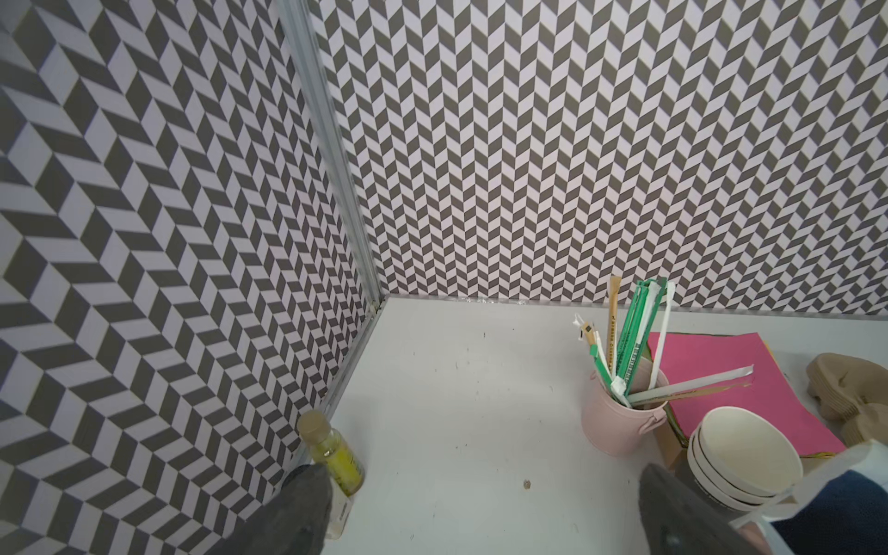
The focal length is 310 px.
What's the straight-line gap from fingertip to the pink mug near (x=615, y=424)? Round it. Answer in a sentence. It measures 39 cm.
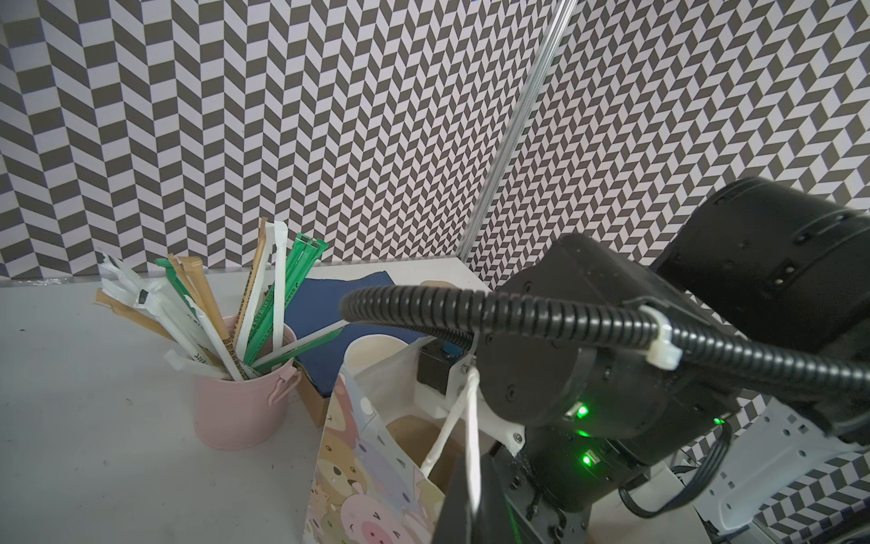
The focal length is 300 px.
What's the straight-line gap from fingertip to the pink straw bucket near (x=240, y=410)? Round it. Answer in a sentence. It measures 34 cm.
